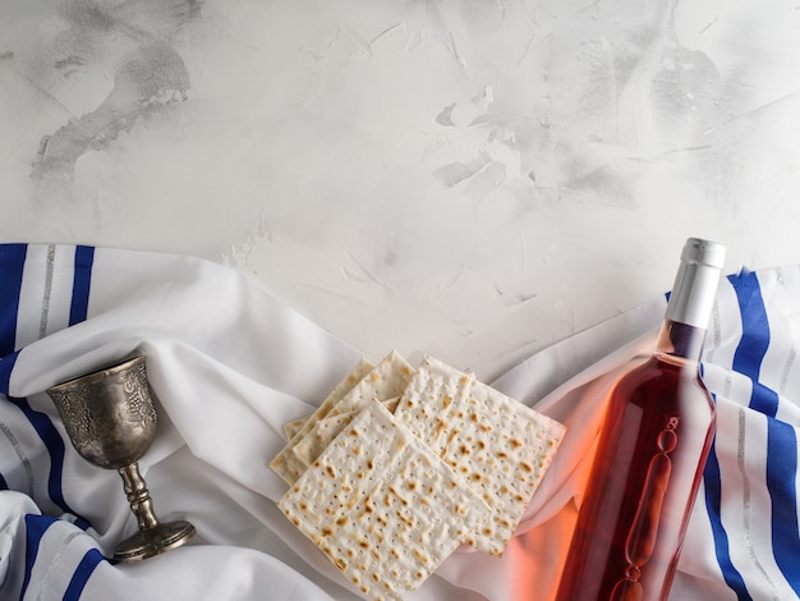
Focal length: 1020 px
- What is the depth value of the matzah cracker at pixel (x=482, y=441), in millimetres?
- The camera is 726 millimetres from the matzah cracker at pixel (x=482, y=441).
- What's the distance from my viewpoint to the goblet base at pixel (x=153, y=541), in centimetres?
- The depth is 71 centimetres.
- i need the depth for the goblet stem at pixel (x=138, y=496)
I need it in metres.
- Around 0.72 metres.
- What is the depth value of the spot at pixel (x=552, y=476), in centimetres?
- 74 centimetres from the camera.
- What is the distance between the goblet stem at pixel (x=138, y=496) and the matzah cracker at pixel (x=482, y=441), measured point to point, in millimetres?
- Just about 248 millimetres.
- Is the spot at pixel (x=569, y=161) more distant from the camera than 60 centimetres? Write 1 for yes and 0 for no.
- 1
